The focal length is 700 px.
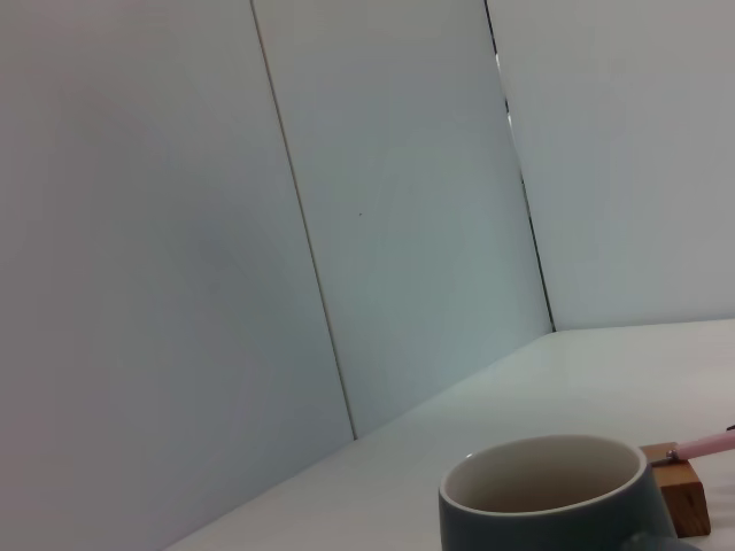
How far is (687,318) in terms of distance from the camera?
81.4 centimetres

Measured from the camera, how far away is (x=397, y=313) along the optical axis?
71.5cm

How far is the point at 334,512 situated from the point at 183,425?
5.17 inches

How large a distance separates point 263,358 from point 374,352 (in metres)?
0.137

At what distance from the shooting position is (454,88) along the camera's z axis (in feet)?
2.681

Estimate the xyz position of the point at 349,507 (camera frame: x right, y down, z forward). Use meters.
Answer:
(-0.007, 0.166, 0.507)

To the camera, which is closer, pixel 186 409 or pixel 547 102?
pixel 186 409

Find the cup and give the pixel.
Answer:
[551,495]

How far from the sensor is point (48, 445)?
0.460 meters

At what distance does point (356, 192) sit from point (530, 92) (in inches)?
12.51

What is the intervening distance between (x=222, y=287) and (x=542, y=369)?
1.229 feet

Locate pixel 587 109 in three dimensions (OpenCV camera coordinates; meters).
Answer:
(0.268, -0.199, 0.830)

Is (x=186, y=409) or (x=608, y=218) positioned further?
(x=608, y=218)

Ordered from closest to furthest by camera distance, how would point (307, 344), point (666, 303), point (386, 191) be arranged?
point (307, 344)
point (386, 191)
point (666, 303)

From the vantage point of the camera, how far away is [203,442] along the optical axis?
0.542m

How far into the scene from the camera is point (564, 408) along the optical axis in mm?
613

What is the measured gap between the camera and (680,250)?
2.628 ft

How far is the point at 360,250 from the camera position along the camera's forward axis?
0.683m
